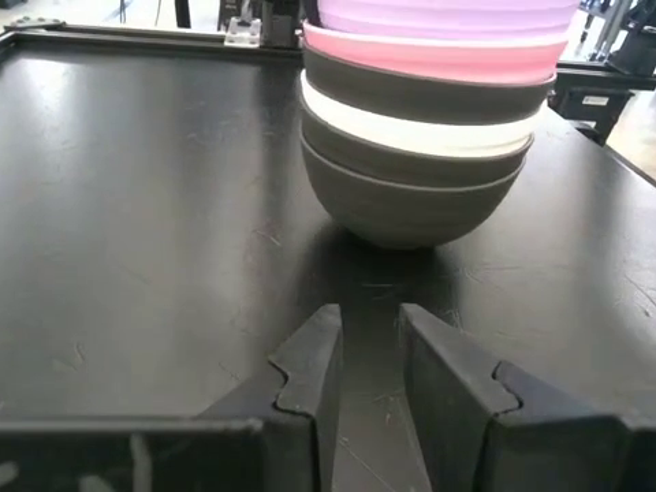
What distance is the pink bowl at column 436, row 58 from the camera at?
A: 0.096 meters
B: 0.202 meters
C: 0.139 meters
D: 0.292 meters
B
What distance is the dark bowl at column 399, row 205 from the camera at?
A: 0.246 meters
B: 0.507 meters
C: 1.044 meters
A
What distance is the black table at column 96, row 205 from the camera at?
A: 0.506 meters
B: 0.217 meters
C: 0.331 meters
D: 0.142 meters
C
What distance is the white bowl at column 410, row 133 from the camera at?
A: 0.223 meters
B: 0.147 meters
A
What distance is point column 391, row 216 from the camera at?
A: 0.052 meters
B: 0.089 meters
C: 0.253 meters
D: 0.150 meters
C
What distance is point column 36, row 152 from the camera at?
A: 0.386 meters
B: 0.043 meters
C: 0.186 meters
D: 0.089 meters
A
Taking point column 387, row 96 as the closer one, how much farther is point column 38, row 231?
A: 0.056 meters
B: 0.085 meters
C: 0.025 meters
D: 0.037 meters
B
